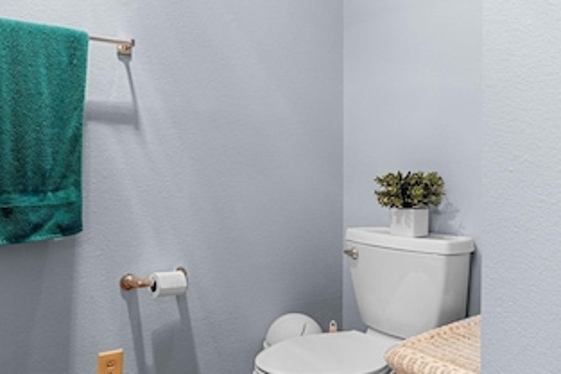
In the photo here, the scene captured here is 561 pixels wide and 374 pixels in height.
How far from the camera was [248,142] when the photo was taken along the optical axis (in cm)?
200

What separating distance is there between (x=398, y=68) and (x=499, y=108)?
45.5 inches

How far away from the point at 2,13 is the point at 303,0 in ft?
3.71

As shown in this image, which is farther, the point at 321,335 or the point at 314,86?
the point at 314,86

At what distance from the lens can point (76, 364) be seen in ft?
5.36

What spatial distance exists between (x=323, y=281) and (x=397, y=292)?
510 millimetres

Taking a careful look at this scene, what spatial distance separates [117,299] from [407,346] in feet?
2.88

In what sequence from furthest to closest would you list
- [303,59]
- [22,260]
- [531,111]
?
[303,59] → [22,260] → [531,111]

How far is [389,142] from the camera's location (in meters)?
2.10

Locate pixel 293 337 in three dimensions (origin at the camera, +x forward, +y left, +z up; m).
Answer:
(1.93, -0.04, -0.52)

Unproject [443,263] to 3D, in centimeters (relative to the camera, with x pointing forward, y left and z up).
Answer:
(170, -49, -23)

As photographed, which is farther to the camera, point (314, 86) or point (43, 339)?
point (314, 86)

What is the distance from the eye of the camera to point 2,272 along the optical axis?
1506mm

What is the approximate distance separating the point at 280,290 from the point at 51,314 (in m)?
0.85

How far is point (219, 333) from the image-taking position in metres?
1.95

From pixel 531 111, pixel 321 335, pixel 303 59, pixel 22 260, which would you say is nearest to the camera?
pixel 531 111

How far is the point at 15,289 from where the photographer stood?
1.53 meters

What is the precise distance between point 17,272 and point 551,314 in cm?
133

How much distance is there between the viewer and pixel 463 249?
173 centimetres

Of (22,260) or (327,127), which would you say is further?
(327,127)

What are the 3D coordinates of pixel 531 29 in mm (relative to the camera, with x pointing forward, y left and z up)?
(903, -409, 259)

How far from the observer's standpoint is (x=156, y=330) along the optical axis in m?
1.80

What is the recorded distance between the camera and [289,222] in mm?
2135
